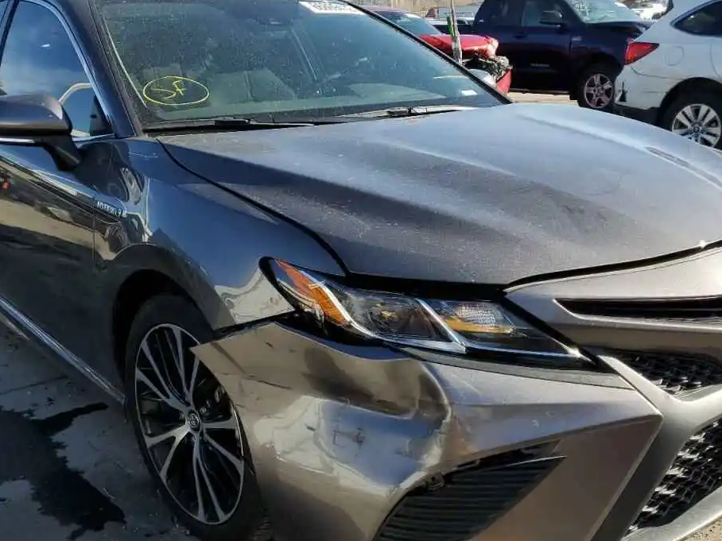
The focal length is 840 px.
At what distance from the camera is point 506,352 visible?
68.5 inches

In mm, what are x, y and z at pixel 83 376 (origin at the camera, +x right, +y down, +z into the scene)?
(-967, 370, 2904)

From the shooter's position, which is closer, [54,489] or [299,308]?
[299,308]

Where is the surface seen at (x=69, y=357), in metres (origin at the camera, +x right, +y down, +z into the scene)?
(-1.04, 0.31, 2.97)

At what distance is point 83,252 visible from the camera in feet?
8.58

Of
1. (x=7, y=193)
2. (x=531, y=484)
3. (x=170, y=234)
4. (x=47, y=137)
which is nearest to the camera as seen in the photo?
(x=531, y=484)

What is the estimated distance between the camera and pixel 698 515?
1.95 m

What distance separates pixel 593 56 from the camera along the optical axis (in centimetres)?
1163

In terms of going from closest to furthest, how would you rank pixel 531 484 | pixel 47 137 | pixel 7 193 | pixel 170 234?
pixel 531 484 < pixel 170 234 < pixel 47 137 < pixel 7 193

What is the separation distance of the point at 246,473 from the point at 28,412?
161cm

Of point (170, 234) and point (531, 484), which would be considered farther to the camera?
point (170, 234)

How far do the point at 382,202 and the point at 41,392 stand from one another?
2.15m

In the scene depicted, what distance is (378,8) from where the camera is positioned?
14255 mm

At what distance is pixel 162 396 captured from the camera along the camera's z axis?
2449 millimetres

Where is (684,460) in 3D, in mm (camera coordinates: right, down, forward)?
(739, 434, 1915)

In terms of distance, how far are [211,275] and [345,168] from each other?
1.57 feet

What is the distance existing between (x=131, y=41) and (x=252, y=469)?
5.06 ft

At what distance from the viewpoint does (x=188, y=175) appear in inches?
88.7

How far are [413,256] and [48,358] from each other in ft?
6.39

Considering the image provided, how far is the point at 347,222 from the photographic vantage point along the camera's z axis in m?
1.94

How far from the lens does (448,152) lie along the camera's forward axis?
7.99 feet

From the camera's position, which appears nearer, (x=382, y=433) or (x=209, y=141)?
(x=382, y=433)

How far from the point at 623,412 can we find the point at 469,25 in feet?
51.0
